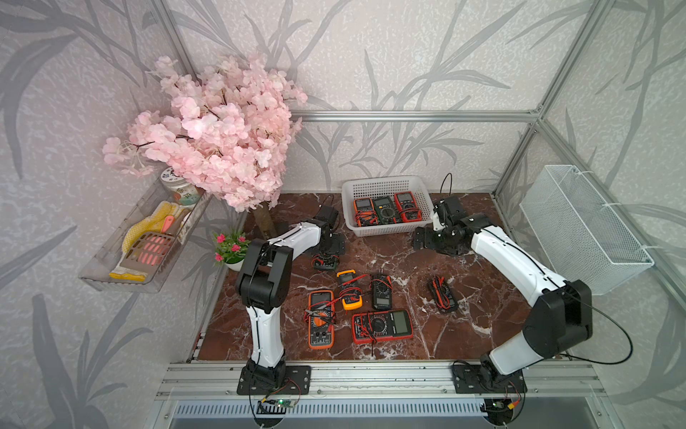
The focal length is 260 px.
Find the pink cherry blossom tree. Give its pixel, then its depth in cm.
(230, 129), 53.8 cm
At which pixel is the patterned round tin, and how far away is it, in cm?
(185, 192), 72.3 cm
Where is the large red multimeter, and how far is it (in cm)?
(367, 327), 81.1 cm
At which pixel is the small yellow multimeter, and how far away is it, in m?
(353, 300), 0.860 m
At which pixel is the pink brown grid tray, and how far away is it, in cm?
(150, 250), 61.6 cm
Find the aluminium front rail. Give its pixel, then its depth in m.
(425, 383), 0.752 m
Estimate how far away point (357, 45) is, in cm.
81.1
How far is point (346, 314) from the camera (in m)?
0.868
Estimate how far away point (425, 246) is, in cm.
75.8
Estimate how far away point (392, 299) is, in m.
0.898
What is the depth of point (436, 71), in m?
0.872
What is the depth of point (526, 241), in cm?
108.4
